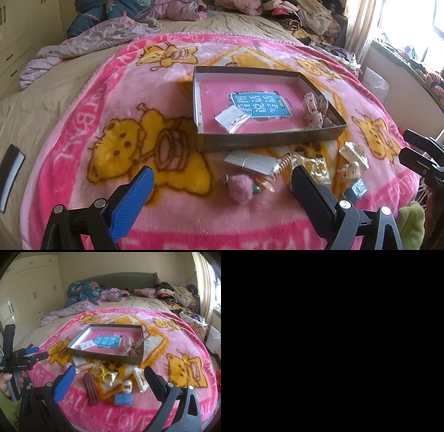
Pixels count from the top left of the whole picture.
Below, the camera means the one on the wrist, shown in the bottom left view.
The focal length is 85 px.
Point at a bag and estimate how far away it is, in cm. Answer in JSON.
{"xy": [103, 374], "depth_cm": 25.3}
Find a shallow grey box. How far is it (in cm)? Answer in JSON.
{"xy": [104, 357], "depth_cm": 28.8}
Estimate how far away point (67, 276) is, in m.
1.875
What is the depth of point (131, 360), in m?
0.263
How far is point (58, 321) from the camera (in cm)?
87.6
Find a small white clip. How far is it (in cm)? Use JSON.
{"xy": [127, 386], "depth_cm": 19.8}
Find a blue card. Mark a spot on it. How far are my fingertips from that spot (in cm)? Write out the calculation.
Where the fingertips would meet: pixel (110, 366), depth ≈ 12.9 cm
Blue card: pixel (107, 342), depth ≈ 38.7 cm
Ahead = object depth − fingertip depth = 38.7 − 12.9 = 25.8 cm
Right of the fingertips ≈ -0.9 cm
Down from the fingertips ≈ -4.0 cm
Distance = √(ahead² + right² + down²) = √(25.8² + (-0.9)² + (-4.0)²) = 26.1 cm
